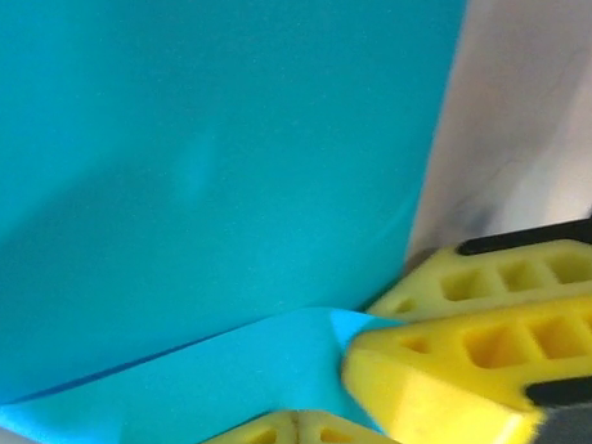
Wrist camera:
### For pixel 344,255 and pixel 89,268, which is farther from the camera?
It's pixel 344,255.

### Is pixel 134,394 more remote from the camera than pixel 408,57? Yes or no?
No

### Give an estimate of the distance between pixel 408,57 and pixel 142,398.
About 0.079 m, straight-line.

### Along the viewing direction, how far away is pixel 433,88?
Estimated at 0.112 m.

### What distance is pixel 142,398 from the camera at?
Depth: 0.070 m.

